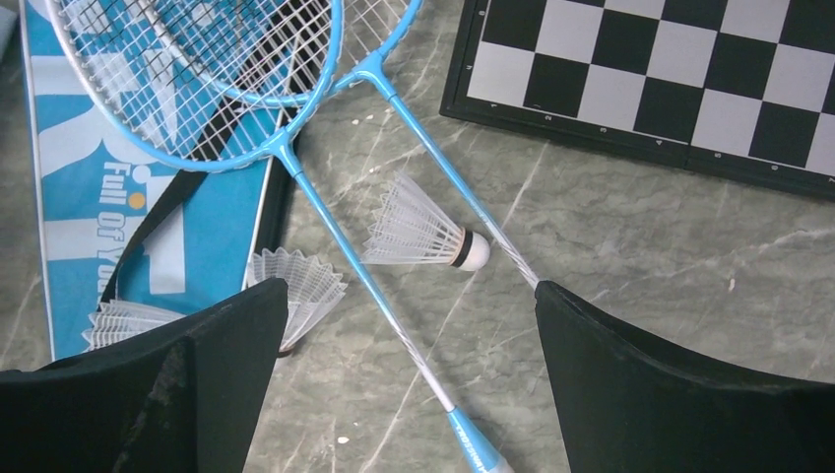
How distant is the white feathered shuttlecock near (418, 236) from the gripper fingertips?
I estimate 10.6 cm.
